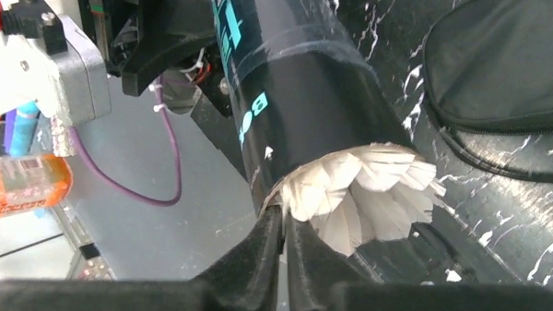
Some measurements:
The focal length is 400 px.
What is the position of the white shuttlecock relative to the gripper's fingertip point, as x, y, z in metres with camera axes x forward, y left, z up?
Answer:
(0.001, -0.031, 0.008)
